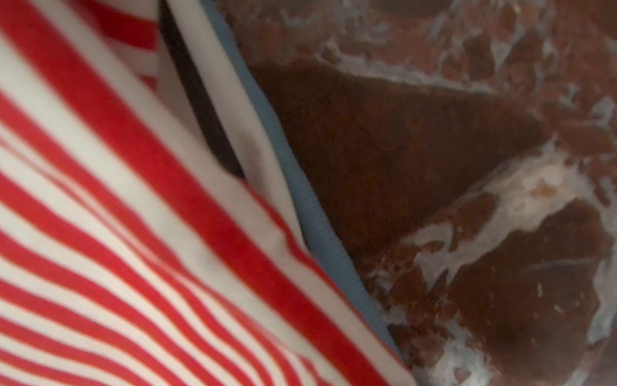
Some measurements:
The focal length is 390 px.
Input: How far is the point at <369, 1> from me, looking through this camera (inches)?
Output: The depth is 4.7 inches.
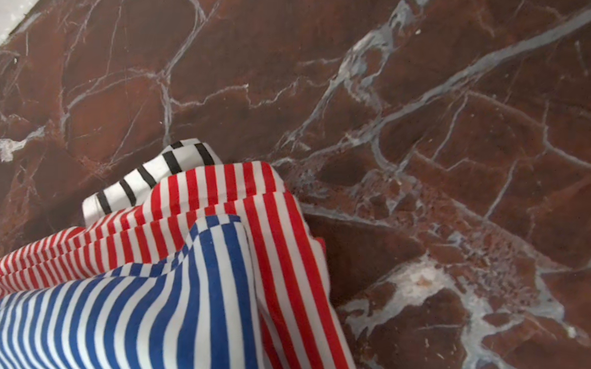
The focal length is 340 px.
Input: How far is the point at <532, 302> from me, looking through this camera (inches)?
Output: The depth is 6.5 inches.
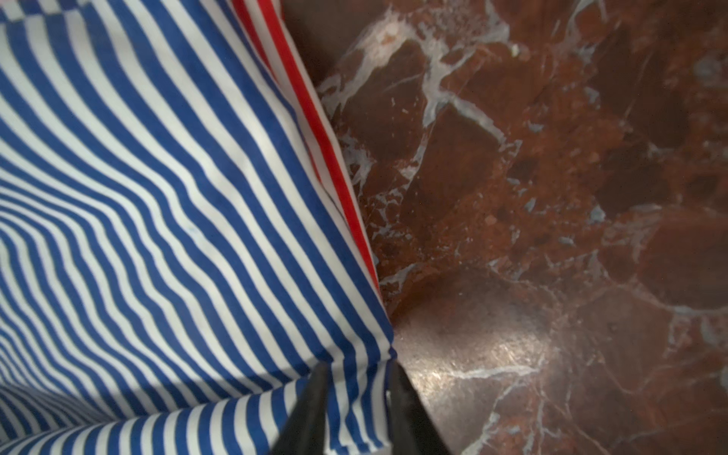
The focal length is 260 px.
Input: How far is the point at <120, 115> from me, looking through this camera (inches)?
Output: The depth is 3.1 inches.
